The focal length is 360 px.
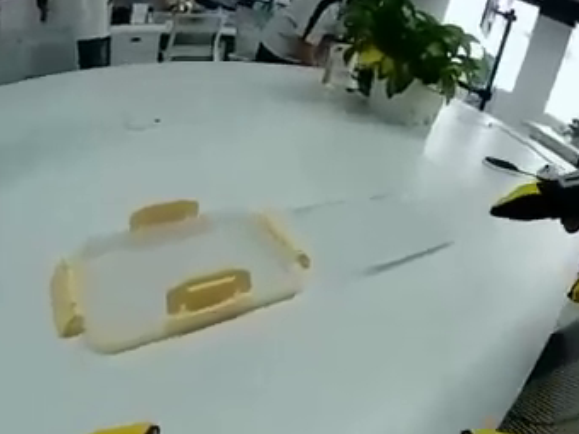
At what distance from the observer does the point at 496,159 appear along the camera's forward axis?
792mm

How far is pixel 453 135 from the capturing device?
91.5 centimetres

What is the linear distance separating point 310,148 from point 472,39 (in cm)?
54.1

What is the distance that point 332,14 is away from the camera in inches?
63.46

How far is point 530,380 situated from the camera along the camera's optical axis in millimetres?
246

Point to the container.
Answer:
(174,285)

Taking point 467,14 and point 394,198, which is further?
point 467,14

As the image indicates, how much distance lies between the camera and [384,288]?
0.986 ft

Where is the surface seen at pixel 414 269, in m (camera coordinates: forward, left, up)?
(0.333, -0.121, -0.050)

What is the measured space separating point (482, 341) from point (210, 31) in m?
3.612

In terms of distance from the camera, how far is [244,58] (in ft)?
7.322

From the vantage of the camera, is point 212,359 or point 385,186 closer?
point 212,359

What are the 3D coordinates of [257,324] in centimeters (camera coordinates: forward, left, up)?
(24.2, 2.2, -7.4)

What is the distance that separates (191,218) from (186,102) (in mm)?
412

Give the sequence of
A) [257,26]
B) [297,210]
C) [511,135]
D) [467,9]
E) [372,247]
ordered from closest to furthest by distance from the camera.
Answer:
[372,247], [297,210], [511,135], [257,26], [467,9]

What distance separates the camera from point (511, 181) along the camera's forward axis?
2.279 feet

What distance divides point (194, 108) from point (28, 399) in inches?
22.70

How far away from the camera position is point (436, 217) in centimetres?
44.4
